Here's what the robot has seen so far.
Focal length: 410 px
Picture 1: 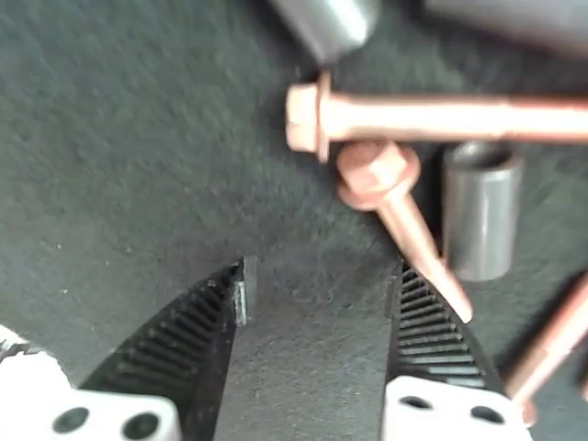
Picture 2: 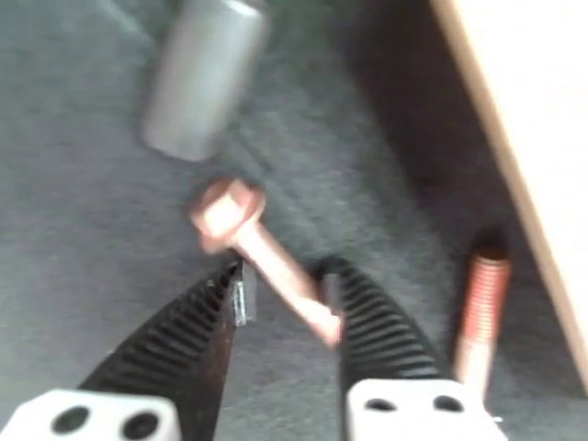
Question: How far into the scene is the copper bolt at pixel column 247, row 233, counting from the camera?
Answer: 4.4 in.

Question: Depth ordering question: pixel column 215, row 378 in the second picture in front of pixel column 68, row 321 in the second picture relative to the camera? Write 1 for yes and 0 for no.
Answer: 1

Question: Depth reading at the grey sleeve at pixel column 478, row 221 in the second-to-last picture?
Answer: 4.0 in.

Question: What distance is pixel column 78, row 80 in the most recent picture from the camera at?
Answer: 4.0 in.

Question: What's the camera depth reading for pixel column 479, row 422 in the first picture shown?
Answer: 2.8 in.

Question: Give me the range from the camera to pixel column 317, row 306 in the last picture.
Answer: 4.5 in.

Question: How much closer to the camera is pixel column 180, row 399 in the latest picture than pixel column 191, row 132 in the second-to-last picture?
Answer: 1.3 in.

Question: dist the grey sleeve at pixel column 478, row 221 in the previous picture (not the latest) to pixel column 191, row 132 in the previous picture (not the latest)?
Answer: 3.0 in.

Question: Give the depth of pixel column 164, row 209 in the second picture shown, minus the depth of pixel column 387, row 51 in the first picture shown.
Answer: 1.0 in.

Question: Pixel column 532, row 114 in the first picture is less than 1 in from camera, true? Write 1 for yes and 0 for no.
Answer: 0

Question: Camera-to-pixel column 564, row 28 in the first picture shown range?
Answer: 2.8 in.

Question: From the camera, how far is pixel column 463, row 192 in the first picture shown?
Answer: 3.9 in.

